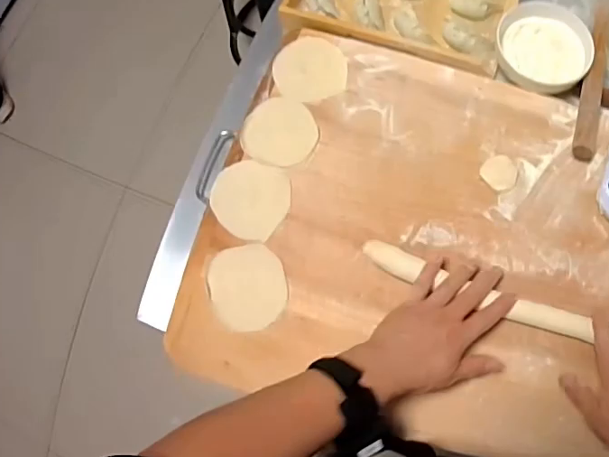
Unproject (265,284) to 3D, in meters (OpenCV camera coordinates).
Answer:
(-0.044, 0.061, 0.616)

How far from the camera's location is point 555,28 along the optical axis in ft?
2.11

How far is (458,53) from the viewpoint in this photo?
26.02 inches

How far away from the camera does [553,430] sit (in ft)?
1.76

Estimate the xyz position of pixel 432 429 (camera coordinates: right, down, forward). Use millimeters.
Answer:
(124, 214, 553)

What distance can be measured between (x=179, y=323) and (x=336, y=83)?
0.34 metres

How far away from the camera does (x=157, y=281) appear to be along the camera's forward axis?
656 millimetres

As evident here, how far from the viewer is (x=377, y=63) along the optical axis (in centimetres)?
67.4

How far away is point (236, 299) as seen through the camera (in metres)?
0.61

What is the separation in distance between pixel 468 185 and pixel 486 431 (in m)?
0.28

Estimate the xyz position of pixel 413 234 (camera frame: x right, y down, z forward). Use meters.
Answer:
(0.121, 0.007, 0.611)

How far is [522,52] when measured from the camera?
0.65m

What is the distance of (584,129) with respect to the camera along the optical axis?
1.883ft

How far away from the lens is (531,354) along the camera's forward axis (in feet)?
1.84
